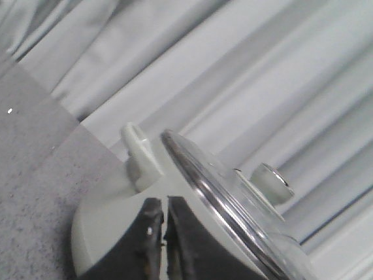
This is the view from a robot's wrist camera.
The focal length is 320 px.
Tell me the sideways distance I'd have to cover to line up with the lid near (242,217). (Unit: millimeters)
60 mm right.
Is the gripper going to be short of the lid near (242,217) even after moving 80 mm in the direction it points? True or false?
True.
